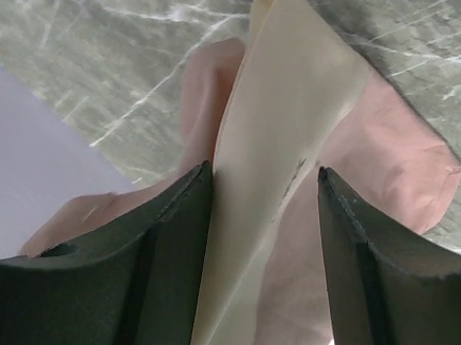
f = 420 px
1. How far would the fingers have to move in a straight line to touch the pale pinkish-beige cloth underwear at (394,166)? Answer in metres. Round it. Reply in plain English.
From the end effector fingertips to the pale pinkish-beige cloth underwear at (394,166) it is 0.16 m.
